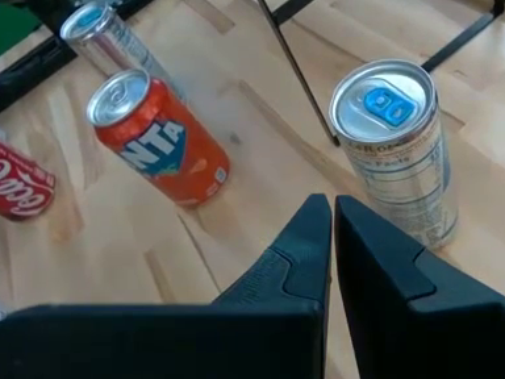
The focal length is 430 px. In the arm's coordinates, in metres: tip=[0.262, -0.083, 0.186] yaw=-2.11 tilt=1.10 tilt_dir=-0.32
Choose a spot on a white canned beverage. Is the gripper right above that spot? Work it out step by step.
White canned beverage: at (384, 103)
Going straight down, the gripper lands at: (444, 375)
Error right in the image ≈ 0.008 m, ignoring height (the point only appears left of the landing spot because of the viewpoint)
Error up in the image ≈ 0.090 m
Image right, in the arm's axes = (cos(yaw), sin(yaw)) = (cos(-2.11), sin(-2.11)) = (-0.513, -0.858)
Image up, in the arm's axes = (-sin(yaw), cos(yaw)) = (0.858, -0.513)
Move = error right × image right + error up × image up = 0.008 × (-0.513, -0.858) + 0.090 × (0.858, -0.513) = (0.073, -0.053) m
New position = tip + move = (0.262, -0.083) + (0.073, -0.053) = (0.335, -0.136) m
Length of the move = √(0.073² + (-0.053)²) = 0.090 m
Lined up (within 0.02 m)? 0.090 ≥ 0.02, so no
